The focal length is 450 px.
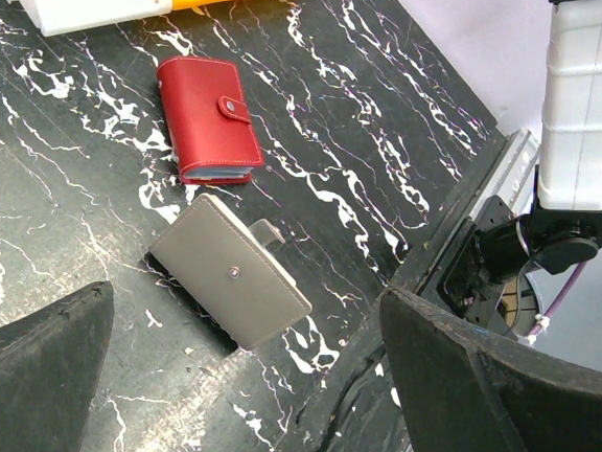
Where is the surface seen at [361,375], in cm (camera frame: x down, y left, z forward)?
(13.2, -5.2, 40.2)

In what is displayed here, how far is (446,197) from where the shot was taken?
0.57 m

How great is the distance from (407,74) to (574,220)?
0.29 meters

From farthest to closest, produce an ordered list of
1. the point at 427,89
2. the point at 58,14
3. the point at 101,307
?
1. the point at 427,89
2. the point at 58,14
3. the point at 101,307

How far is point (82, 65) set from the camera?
358 millimetres

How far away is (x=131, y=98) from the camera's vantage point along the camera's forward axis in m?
0.37

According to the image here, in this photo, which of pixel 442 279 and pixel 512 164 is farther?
pixel 512 164

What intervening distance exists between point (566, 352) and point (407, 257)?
0.865 ft

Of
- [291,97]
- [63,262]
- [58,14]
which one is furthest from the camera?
[291,97]

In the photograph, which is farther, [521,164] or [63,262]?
[521,164]

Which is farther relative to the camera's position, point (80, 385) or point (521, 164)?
point (521, 164)

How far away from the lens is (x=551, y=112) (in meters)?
0.38

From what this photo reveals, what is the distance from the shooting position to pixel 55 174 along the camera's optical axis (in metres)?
0.31

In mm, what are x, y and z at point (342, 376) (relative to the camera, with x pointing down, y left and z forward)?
(129, -35, 390)

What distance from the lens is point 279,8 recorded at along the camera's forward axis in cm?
53.0

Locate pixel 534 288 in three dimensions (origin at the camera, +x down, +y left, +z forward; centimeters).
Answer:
(7.9, -29.2, 59.8)

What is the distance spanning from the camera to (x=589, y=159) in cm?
39.6

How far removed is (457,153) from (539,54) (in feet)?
0.65

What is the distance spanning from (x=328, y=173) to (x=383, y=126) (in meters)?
0.12

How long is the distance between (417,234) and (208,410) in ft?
0.99

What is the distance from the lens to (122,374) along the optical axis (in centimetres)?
28.8

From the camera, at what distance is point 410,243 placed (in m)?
0.50

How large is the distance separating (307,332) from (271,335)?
0.255ft
